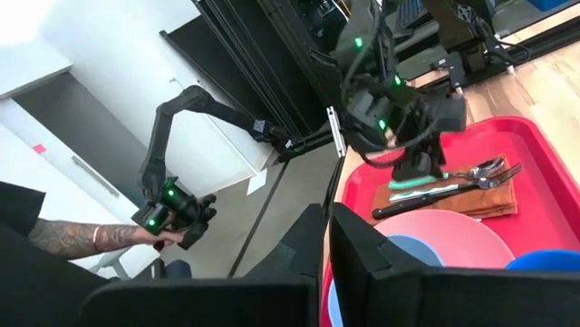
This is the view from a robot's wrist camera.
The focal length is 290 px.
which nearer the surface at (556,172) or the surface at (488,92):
The surface at (556,172).
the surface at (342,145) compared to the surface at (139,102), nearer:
The surface at (342,145).
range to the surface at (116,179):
3.3 m.
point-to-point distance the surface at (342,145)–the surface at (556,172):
0.5 m.
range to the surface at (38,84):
2.9 m.
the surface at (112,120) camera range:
3.4 m.
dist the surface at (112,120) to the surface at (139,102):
0.5 m.
